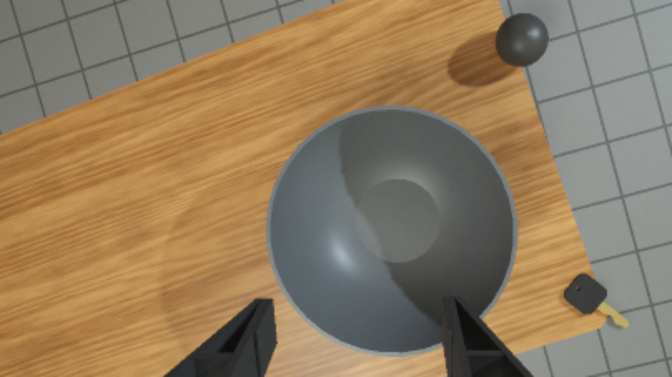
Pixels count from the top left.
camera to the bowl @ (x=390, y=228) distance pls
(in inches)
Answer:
16.1 in.
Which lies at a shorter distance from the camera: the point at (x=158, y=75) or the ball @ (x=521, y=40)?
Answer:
The ball @ (x=521, y=40) is closest.
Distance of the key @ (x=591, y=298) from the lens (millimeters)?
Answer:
It's roughly 379 mm from the lens.
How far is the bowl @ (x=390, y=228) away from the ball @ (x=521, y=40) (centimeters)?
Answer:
roughly 17.7 cm
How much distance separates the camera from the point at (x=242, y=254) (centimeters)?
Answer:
I'd estimate 44.1 cm.
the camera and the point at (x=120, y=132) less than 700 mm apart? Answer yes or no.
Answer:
yes
